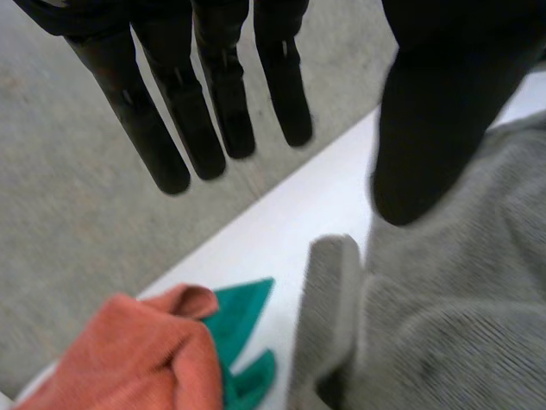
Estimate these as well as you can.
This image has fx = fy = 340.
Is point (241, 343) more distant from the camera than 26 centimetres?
yes
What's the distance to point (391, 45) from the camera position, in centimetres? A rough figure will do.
87 centimetres
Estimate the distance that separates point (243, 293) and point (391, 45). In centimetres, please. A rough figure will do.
77 centimetres
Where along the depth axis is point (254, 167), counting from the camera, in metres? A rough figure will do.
0.72 metres
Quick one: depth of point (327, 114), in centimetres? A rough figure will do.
79 centimetres
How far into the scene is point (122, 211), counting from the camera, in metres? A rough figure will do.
0.62 metres
